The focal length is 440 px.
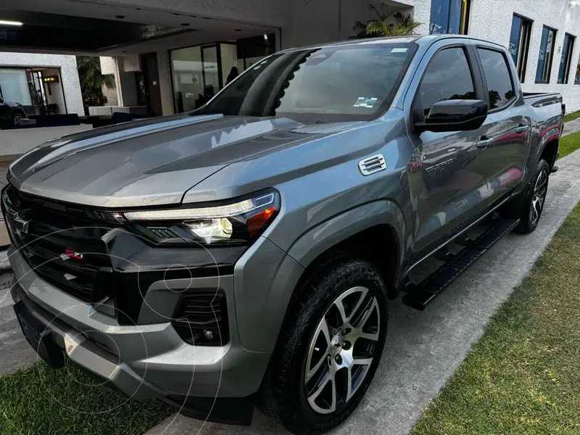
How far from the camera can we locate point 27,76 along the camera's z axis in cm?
2127

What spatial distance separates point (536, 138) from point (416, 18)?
6751 millimetres

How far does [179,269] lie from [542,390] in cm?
217

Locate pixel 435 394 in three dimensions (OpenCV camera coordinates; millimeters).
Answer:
(811, 985, 2471)

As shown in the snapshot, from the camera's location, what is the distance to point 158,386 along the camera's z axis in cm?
167

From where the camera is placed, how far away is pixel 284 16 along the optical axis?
11.5 m

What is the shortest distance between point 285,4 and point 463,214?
992 centimetres

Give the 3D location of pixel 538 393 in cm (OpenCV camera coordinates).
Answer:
(138, 97, 246)

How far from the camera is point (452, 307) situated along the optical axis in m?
3.47

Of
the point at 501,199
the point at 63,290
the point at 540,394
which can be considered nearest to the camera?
the point at 63,290

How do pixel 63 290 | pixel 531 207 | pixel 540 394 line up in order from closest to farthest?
pixel 63 290, pixel 540 394, pixel 531 207

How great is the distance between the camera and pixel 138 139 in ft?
7.63

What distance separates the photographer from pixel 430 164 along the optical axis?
260 cm

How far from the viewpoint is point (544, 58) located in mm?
18531

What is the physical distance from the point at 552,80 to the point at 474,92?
20.0 m

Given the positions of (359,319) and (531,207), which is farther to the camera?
(531,207)

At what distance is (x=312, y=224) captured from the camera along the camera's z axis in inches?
70.9

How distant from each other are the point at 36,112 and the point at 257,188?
24.4 metres

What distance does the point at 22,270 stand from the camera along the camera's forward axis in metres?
2.19

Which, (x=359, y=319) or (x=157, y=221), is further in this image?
(x=359, y=319)

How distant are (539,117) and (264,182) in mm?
3907

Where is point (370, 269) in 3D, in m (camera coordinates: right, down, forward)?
(0.40, 0.26, 2.19)

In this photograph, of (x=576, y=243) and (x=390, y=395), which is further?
(x=576, y=243)
